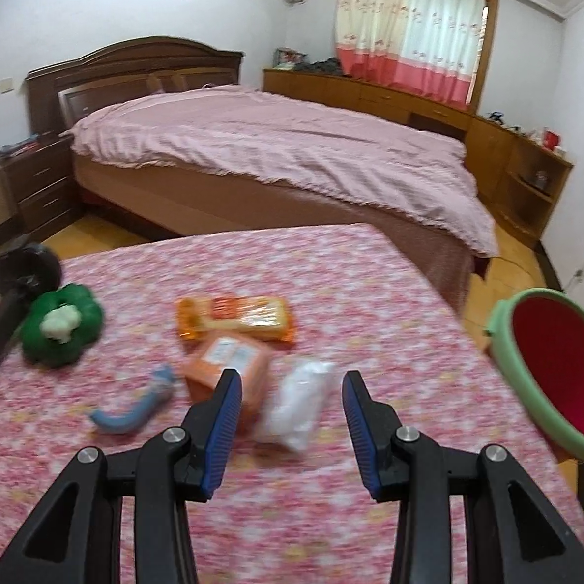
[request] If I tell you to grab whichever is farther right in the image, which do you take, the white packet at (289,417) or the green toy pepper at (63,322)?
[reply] the white packet
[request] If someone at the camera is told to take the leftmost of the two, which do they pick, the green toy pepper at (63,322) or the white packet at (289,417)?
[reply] the green toy pepper
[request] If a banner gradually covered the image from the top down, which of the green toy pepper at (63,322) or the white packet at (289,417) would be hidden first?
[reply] the green toy pepper
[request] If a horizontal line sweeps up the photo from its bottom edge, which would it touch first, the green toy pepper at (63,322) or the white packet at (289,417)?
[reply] the white packet
